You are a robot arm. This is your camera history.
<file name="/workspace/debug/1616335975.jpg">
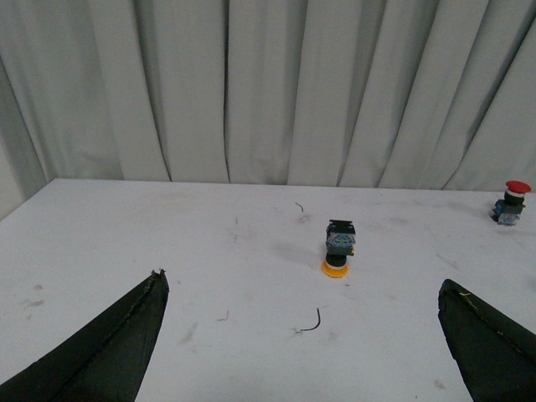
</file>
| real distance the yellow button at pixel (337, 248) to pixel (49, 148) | 58.1 cm |
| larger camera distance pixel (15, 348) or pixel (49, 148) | Pixel (49, 148) |
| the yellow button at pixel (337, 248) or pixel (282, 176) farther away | Pixel (282, 176) |
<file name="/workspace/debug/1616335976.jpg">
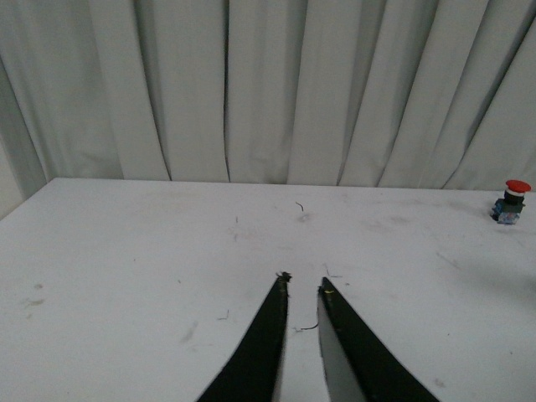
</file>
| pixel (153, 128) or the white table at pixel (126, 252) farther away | Pixel (153, 128) |
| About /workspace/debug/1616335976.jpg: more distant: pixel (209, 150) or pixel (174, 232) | Pixel (209, 150) |
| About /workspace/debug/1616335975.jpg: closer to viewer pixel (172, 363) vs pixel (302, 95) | Pixel (172, 363) |
